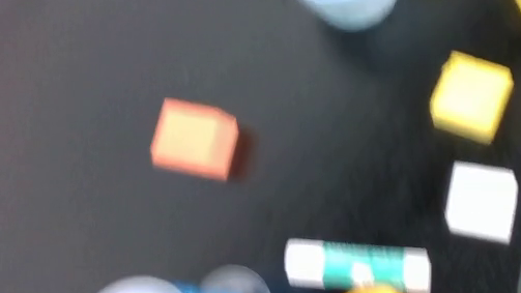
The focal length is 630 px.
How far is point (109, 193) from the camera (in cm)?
43.1
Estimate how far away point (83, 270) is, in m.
0.42
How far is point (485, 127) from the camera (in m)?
0.36
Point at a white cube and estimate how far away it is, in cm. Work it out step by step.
Location: (482, 204)
Endpoints: (447, 196), (516, 208)
Size in the image = sqrt((516 - 447)^2 + (208 - 196)^2) = 70 px
Real size: about 3.8 cm
Depth = focal length * real size / size in the image = 630 * 3.8 / 70 = 34.2 cm
